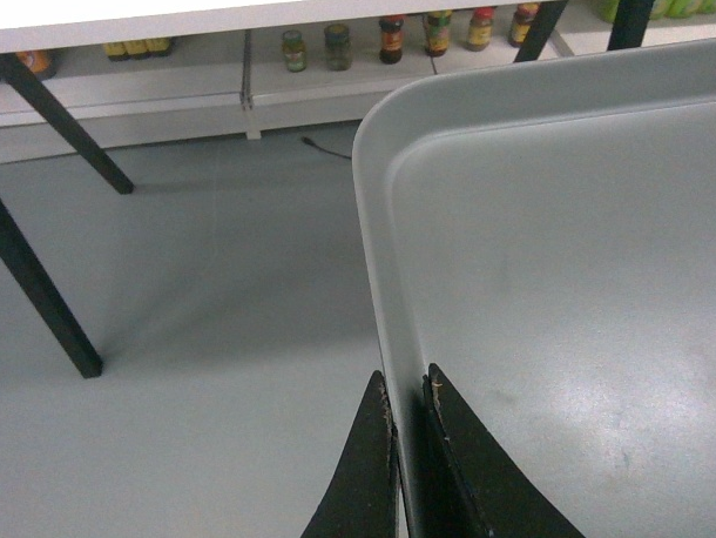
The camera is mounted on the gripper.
1. Pick the farther one: pixel [390, 350] or pixel [667, 208].
Pixel [667, 208] is further.
2. Pixel [602, 136] — depth?
Around 14.3 cm.
3. What's the camera depth reading for pixel [8, 44]?
It's roughly 47.0 cm from the lens.
4. Please tell me the depth of pixel [450, 321] as seen from the camera.
Around 11.4 cm.
